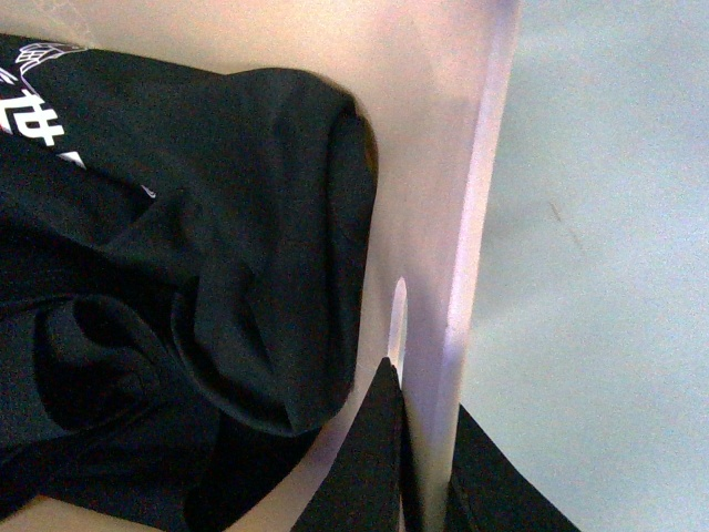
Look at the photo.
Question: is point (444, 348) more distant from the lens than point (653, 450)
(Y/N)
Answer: N

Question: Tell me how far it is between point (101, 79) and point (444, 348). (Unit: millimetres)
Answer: approx. 219 mm

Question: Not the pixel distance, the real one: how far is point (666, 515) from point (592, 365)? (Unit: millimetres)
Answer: approx. 132 mm

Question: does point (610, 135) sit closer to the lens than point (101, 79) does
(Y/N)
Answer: N

